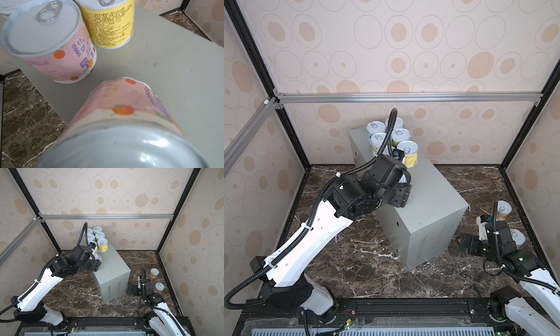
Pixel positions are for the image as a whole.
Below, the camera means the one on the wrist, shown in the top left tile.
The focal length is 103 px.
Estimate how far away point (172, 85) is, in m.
0.132
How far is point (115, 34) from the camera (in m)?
0.135
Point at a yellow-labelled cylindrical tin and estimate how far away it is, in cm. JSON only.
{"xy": [109, 20], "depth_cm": 11.6}
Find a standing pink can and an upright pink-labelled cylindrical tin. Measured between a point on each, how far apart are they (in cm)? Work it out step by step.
Standing pink can: pixel (50, 38), depth ≈ 9.3 cm
Upright pink-labelled cylindrical tin: pixel (51, 47), depth ≈ 8.8 cm
Difference across the image ≈ 1.0 cm
Depth difference = 9.3 − 8.8 = 0.5 cm
Total distance = √(difference across the image² + depth difference²) = √(1.0² + 0.5²) = 1.1 cm
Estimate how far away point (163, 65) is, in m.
0.144
